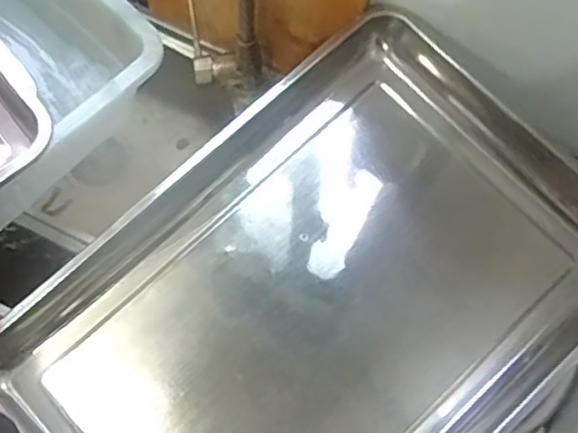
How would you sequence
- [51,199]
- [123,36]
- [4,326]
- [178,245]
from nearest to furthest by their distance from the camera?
[4,326]
[178,245]
[123,36]
[51,199]

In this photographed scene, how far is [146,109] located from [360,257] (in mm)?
473

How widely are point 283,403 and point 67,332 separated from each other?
227 mm

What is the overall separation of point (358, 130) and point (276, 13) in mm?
176

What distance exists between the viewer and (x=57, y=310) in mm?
631

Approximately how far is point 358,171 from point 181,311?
240 mm

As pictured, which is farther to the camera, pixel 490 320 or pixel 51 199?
pixel 51 199

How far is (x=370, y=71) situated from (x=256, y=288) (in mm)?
261

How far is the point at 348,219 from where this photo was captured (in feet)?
2.326

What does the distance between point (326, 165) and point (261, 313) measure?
0.176 metres

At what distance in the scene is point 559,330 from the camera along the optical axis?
694mm

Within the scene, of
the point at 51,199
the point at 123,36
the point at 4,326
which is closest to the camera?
the point at 4,326

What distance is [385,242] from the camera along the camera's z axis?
2.326 ft

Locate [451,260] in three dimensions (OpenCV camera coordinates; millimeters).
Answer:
(168, 49, 710)

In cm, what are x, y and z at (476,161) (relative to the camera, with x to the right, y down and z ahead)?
(19.1, -5.3, 71.7)

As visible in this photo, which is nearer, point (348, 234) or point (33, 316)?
point (33, 316)

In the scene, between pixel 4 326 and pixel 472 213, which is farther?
pixel 472 213

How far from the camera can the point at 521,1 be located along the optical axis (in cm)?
64.9

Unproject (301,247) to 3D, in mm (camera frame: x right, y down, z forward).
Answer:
(11, 35, 694)

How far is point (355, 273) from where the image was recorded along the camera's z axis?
69.8 centimetres

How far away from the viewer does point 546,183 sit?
69.3cm

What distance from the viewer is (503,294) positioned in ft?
2.304

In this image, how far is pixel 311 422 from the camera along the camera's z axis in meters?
0.629
